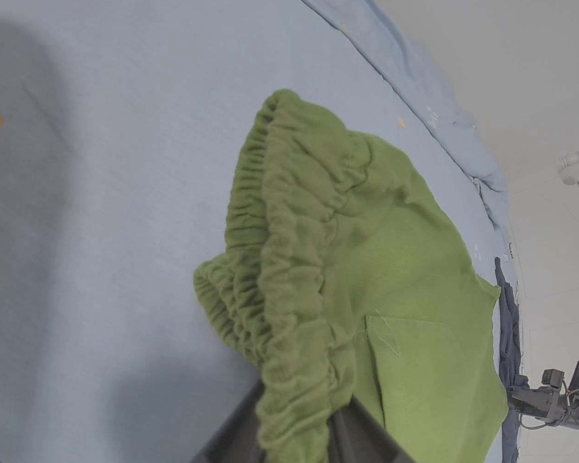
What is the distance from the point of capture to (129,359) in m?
0.069

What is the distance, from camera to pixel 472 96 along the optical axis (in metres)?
1.143

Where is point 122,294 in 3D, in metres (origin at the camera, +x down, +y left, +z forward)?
(0.022, 0.062, 0.075)

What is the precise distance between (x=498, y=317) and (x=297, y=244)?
25.29 inches

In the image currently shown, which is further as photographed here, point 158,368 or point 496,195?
point 496,195

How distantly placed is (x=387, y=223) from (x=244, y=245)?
0.070 meters

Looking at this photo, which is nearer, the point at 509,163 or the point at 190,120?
the point at 190,120

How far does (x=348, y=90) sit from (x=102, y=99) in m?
0.238

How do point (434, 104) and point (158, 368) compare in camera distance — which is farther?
point (434, 104)

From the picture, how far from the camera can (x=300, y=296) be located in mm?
62

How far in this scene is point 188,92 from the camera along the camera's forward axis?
4.75 inches

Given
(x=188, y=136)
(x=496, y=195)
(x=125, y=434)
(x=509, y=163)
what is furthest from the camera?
(x=509, y=163)

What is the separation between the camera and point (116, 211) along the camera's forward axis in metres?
0.083

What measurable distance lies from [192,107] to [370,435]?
16.1 cm

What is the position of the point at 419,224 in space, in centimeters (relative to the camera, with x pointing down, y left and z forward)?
(-0.5, -6.7, 11.4)

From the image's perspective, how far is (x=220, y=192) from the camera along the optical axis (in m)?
0.114

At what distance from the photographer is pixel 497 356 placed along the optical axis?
1.199 feet

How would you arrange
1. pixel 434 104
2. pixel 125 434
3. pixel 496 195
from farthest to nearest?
pixel 496 195 > pixel 434 104 > pixel 125 434

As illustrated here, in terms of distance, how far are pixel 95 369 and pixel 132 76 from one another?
0.452 feet

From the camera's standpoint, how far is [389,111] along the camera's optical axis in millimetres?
310

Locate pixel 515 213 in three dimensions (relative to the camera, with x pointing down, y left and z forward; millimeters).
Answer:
(-122, -1132, 910)

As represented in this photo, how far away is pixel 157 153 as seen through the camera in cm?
10.1

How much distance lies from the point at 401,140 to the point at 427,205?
23.0 centimetres
